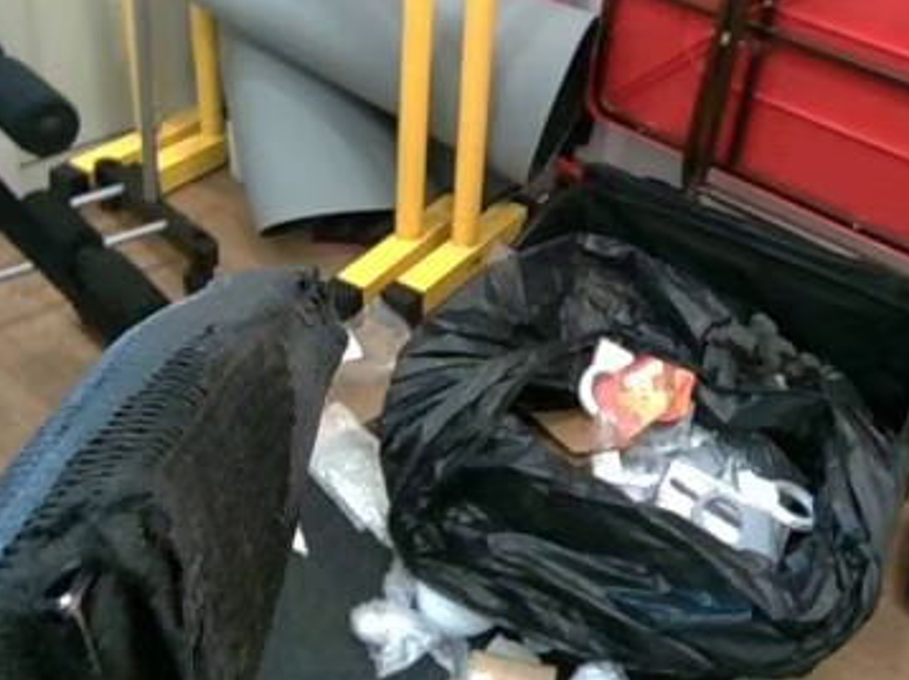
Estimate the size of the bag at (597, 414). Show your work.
Actual span ~ 50.4 cm
Endpoints: (410, 347), (895, 522)
Apparent span = sqrt((895 - 410)**2 + (522 - 347)**2) = 516 px
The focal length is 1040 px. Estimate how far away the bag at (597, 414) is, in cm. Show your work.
Distance from the camera = focal length * actual span / apparent span = 1040 * 50.4 / 516 = 101.6 cm
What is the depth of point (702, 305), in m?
1.197
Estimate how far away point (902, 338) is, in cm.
113.3
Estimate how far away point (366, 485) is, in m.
1.193
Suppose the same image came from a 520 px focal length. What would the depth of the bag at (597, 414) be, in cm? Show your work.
Distance from the camera = focal length * actual span / apparent span = 520 * 50.4 / 516 = 50.8 cm
